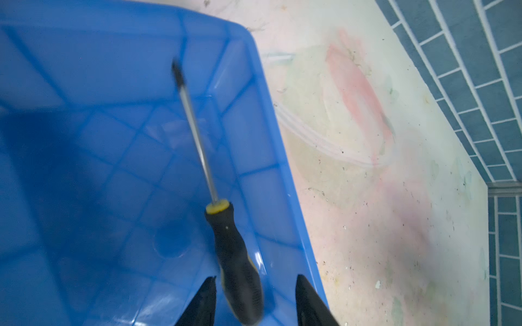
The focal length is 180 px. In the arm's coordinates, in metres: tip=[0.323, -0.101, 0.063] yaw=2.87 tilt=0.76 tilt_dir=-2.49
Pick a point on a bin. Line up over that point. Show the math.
Bin: at (245, 127)
Where the gripper would land: (216, 254)
Gap right in the image ~ 0.006 m
Gap up in the image ~ 0.085 m
Image right, in the arm's axes = (cos(yaw), sin(yaw)) = (cos(2.87), sin(2.87)) = (-0.963, 0.268)
Image up, in the arm's axes = (-sin(yaw), cos(yaw)) = (-0.268, -0.963)
Move = gap right * image right + gap up * image up = 0.006 * (-0.963, 0.268) + 0.085 * (-0.268, -0.963) = (-0.029, -0.080) m
Goal = tip + move = (0.323, -0.101) + (-0.029, -0.080) = (0.294, -0.181) m
Length of the move = sqrt((-0.029)**2 + (-0.080)**2) = 0.085 m
Already lined up (within 0.02 m)? 0.085 >= 0.02, so no
